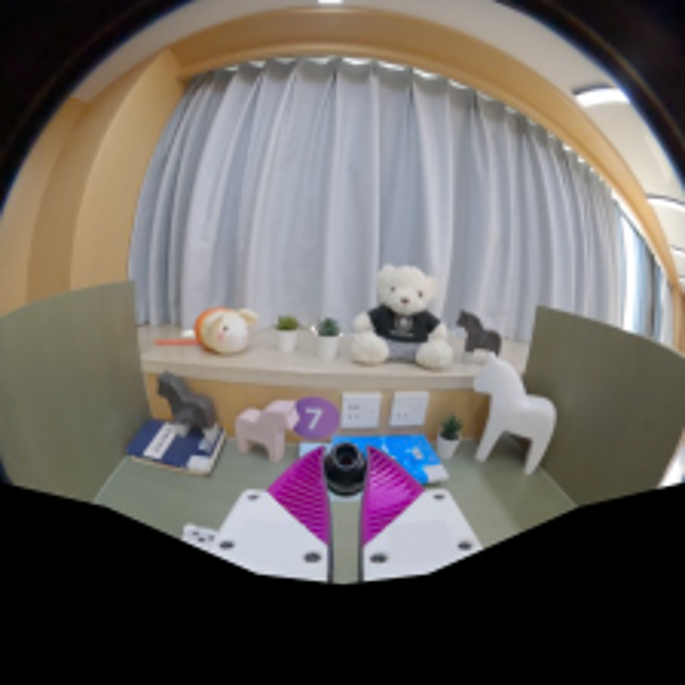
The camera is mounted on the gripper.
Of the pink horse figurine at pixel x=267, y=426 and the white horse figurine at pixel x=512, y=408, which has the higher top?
white horse figurine

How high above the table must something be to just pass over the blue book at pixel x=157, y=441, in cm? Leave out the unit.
3.2

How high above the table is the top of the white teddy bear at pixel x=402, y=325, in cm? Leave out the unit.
41.4

